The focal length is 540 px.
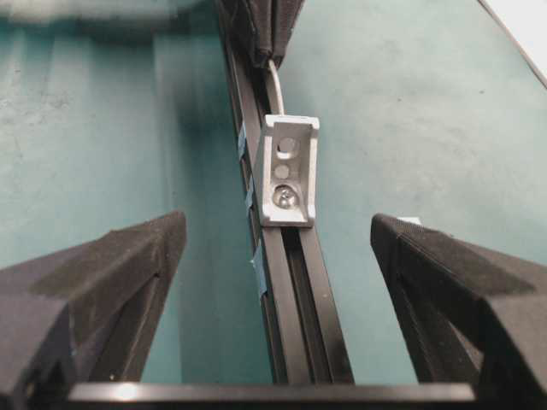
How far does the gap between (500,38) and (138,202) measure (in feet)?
0.925

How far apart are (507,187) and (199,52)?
181 millimetres

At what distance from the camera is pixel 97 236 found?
0.217 metres

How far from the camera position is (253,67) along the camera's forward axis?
9.70 inches

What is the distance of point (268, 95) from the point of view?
0.237 meters

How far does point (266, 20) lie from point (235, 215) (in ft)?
0.270

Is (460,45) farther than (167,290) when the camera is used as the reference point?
Yes

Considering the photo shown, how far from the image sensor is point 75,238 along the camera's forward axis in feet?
0.705

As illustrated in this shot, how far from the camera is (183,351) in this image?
19.0 centimetres

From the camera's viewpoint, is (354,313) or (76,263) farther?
(354,313)

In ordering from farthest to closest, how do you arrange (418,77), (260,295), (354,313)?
1. (418,77)
2. (354,313)
3. (260,295)

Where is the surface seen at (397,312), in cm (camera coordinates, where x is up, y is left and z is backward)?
(-3.0, -3.5, -14.4)

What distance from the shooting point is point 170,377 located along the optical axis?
0.183m

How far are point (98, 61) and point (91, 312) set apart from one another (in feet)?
0.735

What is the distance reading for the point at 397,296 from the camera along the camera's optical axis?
0.475 feet

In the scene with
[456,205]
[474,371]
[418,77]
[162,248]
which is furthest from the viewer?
[418,77]

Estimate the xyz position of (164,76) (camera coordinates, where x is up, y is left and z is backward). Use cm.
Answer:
(6.7, 5.4, -29.2)

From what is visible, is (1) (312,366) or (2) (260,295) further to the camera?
(2) (260,295)

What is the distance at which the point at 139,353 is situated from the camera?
0.425 ft

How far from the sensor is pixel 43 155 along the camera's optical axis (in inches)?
9.51

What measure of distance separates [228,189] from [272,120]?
67mm

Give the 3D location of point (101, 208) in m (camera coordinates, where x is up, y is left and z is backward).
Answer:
(-0.003, 0.068, -0.227)
